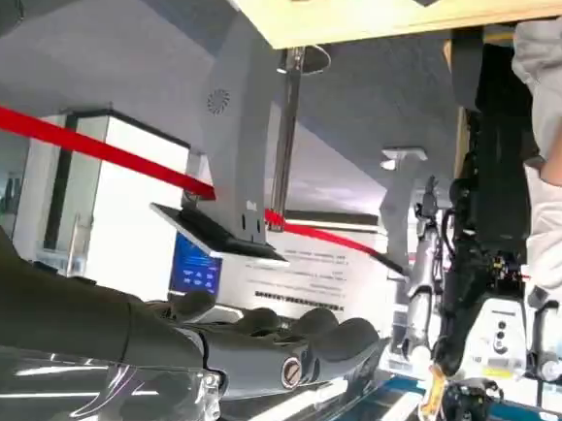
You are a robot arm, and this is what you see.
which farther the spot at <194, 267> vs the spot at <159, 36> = the spot at <194, 267>
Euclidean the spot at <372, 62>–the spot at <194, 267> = 7.4 m
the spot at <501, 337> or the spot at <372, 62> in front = the spot at <501, 337>
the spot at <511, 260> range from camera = 1.9 m
